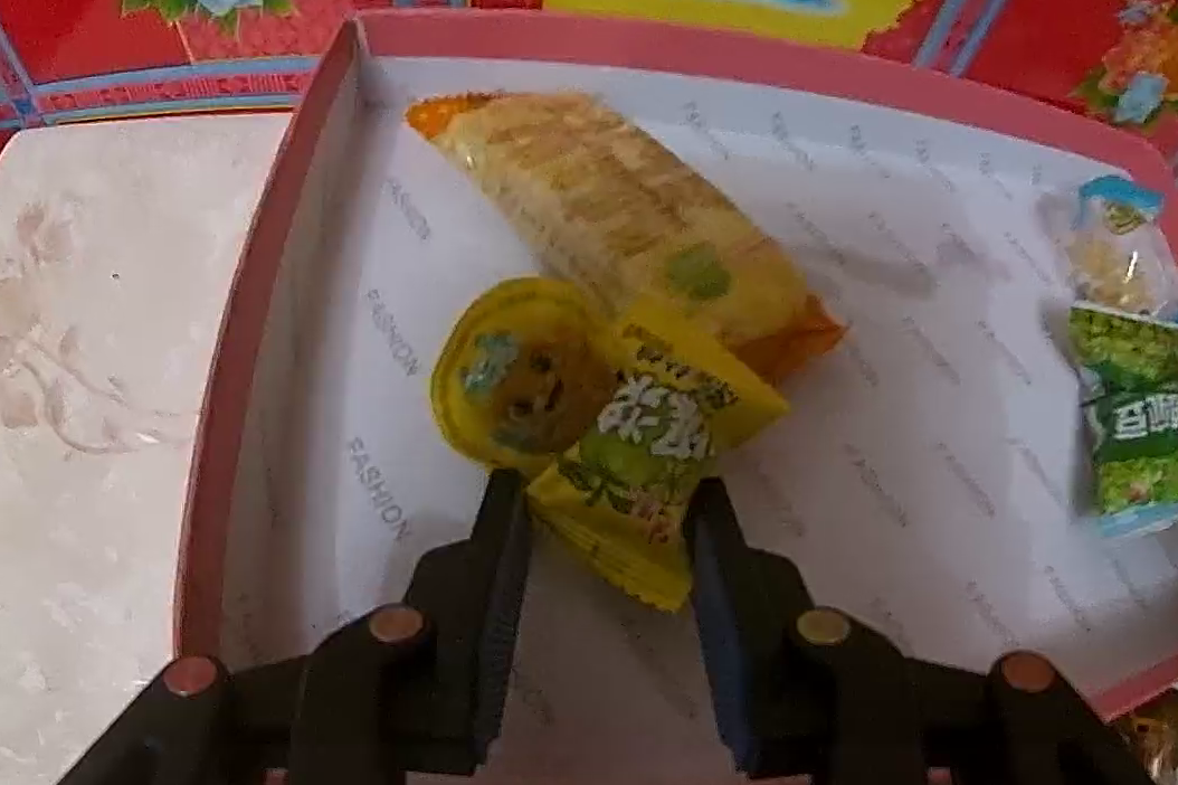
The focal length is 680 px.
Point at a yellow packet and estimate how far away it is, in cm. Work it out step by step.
Position in the image: (686, 400)
Edges: (594, 567), (718, 341)
Apparent span = √((718 - 594)² + (567 - 341)²) = 258 px
Physical span ≈ 4.5 cm
Depth = focal length × physical span / apparent span = 680 × 4.5 / 258 = 11.9 cm
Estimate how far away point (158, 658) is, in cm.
10.2
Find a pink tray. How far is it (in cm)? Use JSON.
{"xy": [917, 481], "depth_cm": 14.3}
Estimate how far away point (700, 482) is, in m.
0.115
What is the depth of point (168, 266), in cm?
14.8
